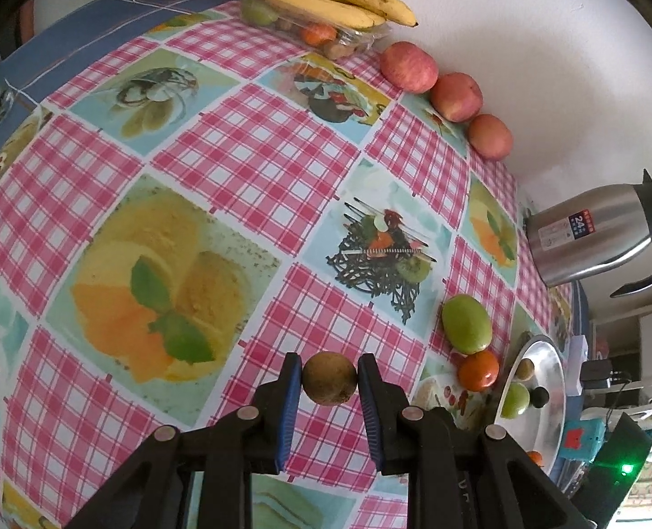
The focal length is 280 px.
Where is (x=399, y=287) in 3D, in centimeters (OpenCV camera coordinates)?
(5.7, 1.7, 20.9)

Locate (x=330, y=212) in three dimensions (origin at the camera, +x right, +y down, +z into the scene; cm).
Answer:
(0.3, -3.8, 20.2)

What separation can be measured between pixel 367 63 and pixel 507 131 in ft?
0.734

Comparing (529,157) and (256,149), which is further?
(529,157)

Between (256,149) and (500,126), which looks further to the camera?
(500,126)

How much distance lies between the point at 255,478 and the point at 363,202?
21.3 centimetres

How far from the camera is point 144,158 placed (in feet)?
0.499

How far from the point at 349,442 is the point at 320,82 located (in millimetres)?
321

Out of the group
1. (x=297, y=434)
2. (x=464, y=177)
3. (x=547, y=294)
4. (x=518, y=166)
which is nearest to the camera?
(x=297, y=434)

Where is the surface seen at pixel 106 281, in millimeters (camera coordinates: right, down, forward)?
(-127, 7, 124)

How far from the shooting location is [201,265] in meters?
0.152

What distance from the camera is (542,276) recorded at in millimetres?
342

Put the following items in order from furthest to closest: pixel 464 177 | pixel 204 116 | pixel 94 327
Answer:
pixel 464 177, pixel 204 116, pixel 94 327

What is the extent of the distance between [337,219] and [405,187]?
88 mm

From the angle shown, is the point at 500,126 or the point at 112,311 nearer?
the point at 112,311

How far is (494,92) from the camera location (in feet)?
1.014

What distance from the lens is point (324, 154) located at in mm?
216

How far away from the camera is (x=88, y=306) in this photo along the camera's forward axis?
115 millimetres

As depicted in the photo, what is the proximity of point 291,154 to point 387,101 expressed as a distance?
169 millimetres

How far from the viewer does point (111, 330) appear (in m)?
0.118

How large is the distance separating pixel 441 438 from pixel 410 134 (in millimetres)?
299

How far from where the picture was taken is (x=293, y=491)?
12.9 cm

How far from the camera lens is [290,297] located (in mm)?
170
